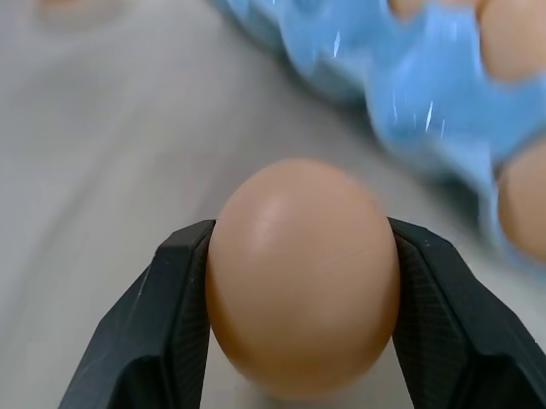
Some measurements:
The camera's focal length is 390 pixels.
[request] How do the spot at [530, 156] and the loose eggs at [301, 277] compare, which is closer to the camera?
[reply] Closer: the loose eggs at [301, 277]
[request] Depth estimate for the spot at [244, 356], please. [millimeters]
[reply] Estimated at 76 mm.
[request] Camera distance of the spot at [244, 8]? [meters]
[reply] I'd say 0.178 m.
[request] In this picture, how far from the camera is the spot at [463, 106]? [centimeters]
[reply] Its depth is about 13.3 cm.
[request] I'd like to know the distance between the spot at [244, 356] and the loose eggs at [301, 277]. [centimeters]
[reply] Close to 2.0 cm.
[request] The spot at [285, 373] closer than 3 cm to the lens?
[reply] No.
